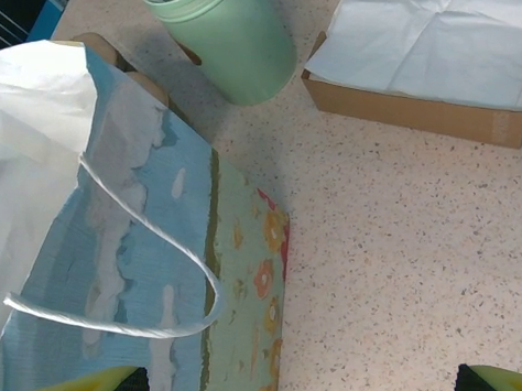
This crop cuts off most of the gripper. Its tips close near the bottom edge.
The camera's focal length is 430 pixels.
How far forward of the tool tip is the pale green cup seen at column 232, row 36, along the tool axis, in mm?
Approx. 387 mm

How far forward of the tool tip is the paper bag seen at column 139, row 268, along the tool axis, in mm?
Approx. 133 mm

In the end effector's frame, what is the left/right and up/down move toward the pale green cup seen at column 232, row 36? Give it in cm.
Left 6.3 cm; up 5.3 cm

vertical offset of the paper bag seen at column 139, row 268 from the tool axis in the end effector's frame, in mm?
Down 53 mm

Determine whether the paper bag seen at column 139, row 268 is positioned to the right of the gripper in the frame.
No

